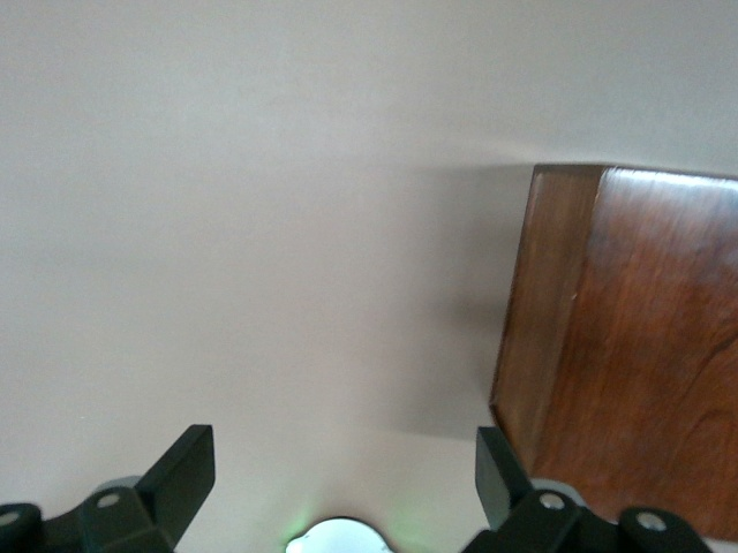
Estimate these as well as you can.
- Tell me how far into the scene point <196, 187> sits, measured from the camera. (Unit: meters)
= 0.601
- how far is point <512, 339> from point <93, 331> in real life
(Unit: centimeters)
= 60.4
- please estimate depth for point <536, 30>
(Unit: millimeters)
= 524
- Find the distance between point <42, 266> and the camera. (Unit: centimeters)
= 64.5
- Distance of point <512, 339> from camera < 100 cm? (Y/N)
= Y.
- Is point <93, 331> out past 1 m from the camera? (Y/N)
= N.
